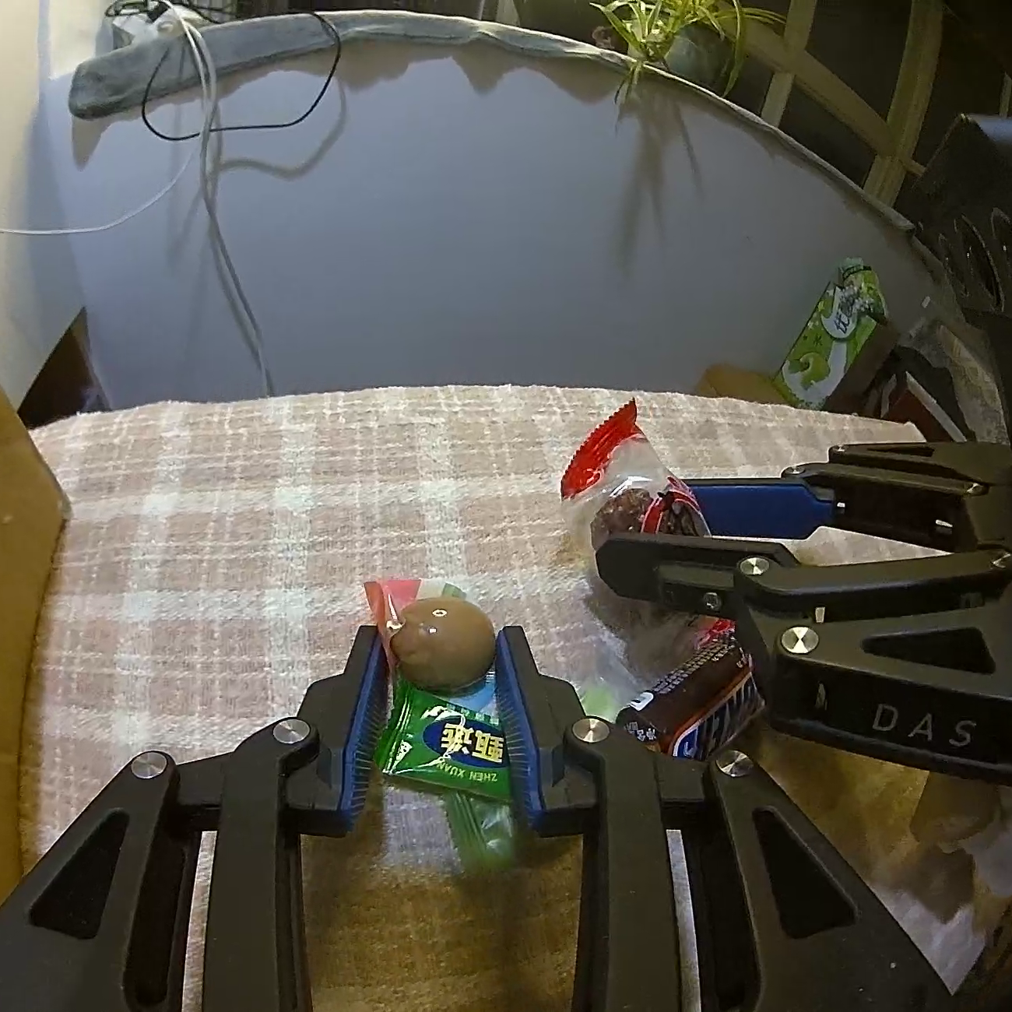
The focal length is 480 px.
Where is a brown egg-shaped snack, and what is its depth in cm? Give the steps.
Pixel: (445, 641)
Edges: (390, 644), (494, 644)
Size in pixels = 494 - 390 = 104 px
True size ≈ 2.5 cm
Distance from the camera = focal length · true size / size in pixels = 480 · 2.5 / 104 = 11.5 cm
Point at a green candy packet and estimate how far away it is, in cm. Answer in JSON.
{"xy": [450, 747], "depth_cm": 10.3}
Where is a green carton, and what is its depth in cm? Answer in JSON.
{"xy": [835, 334], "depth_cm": 53.5}
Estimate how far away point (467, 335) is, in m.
0.61
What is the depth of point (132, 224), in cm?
41.1
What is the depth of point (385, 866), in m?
0.10
